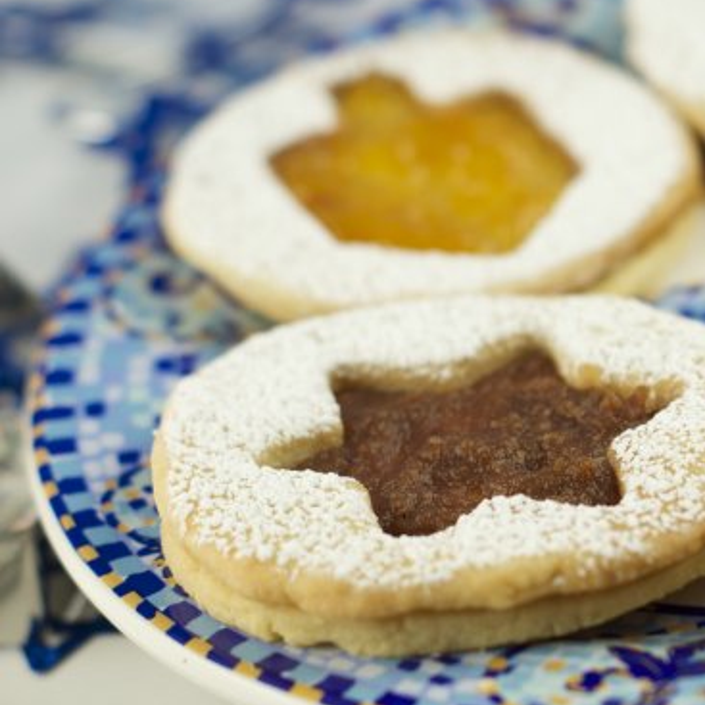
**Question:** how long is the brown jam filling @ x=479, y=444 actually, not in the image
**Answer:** about 3.7 centimeters

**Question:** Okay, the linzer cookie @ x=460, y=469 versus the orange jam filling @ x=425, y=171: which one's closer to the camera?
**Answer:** the linzer cookie

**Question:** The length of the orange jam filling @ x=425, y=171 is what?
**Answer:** about 3.8 centimeters

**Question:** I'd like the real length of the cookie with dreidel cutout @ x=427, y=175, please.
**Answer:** about 6.6 centimeters

